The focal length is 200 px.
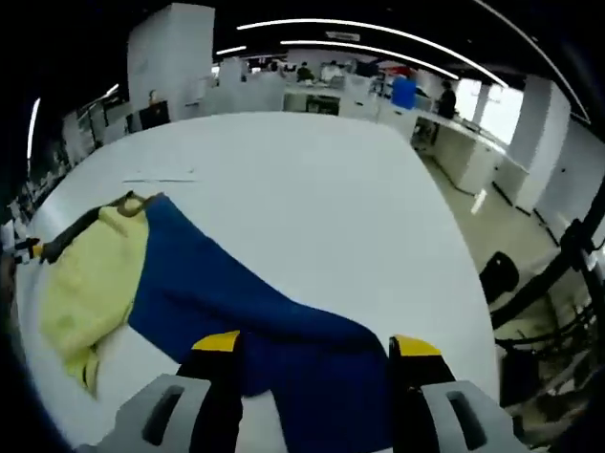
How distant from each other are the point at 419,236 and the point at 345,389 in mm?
205

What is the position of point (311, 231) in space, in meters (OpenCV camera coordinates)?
(0.010, 0.006, 0.236)

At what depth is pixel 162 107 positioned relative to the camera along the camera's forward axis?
1.848 m

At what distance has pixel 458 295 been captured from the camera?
16.7cm

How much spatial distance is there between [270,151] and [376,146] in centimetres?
27.1

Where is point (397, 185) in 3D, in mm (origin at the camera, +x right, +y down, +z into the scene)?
(167, -75, 330)

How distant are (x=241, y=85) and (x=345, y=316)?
106.7cm

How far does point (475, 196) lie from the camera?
2029 mm

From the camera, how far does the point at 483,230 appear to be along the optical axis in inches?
59.48

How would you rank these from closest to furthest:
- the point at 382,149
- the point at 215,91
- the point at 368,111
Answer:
the point at 382,149, the point at 215,91, the point at 368,111

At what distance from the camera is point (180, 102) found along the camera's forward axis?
6.618 feet

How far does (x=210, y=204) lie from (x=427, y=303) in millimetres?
302

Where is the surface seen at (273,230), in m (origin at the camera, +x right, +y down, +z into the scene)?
(-0.033, 0.005, 0.236)

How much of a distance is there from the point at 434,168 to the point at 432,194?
2.874 m

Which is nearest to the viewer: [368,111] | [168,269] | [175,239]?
[168,269]

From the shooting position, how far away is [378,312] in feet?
0.529

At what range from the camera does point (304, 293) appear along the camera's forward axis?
0.577 feet

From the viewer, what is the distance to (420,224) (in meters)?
0.255

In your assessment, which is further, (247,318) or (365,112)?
(365,112)

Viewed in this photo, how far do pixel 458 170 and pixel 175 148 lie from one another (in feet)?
9.450

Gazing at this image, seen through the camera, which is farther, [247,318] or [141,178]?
[141,178]

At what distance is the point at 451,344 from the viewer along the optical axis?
0.419 ft

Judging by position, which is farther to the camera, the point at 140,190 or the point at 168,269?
the point at 140,190
